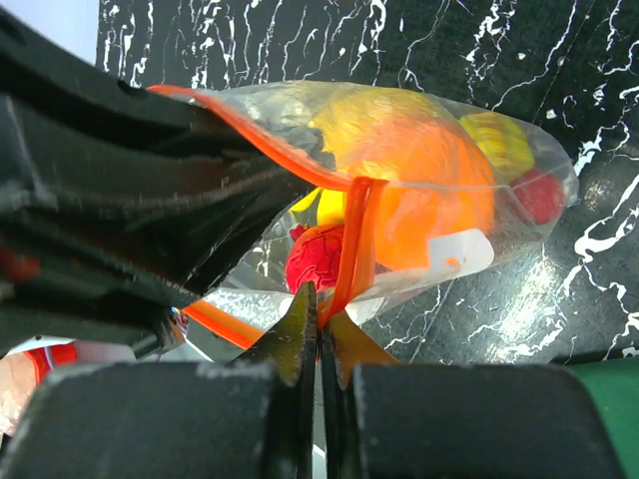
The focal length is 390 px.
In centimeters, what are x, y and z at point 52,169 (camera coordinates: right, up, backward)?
(-5.3, 1.5, -7.6)

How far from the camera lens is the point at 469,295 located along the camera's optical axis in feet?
1.122

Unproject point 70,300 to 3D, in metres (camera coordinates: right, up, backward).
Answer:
(-0.067, -0.015, -0.103)

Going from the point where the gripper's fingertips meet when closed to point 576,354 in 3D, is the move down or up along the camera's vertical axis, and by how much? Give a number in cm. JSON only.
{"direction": "down", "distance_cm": 6.8}

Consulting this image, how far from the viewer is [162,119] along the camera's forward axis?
4.45 inches

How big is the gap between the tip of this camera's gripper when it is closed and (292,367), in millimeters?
76

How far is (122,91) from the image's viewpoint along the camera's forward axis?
10.7 centimetres

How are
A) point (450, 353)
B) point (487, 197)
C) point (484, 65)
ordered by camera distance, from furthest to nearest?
1. point (450, 353)
2. point (484, 65)
3. point (487, 197)

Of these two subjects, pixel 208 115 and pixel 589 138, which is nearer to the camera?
pixel 208 115

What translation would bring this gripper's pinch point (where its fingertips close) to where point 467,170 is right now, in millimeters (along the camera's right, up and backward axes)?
(67, 53, -27)

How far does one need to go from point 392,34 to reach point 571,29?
0.442ft

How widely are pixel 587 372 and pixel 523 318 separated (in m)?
0.057

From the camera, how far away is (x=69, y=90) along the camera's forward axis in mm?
90

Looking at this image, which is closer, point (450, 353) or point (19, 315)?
point (19, 315)

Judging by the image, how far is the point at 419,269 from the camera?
158 mm

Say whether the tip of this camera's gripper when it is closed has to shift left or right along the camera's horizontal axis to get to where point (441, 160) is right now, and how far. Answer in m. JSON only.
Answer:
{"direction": "right", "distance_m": 0.052}

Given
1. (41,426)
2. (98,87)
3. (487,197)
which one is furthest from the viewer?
(487,197)

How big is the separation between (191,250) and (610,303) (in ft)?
0.992

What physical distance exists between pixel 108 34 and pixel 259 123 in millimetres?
564

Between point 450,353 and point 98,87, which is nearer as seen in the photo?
point 98,87

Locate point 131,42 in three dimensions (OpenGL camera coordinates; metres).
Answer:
(-0.259, 0.272, -0.521)

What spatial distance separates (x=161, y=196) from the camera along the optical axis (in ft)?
0.330

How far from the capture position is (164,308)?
145 mm

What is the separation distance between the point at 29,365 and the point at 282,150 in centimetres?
83.2

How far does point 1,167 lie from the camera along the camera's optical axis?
7.2cm

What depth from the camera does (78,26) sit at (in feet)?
1.890

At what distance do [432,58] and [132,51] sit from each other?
41.7 cm
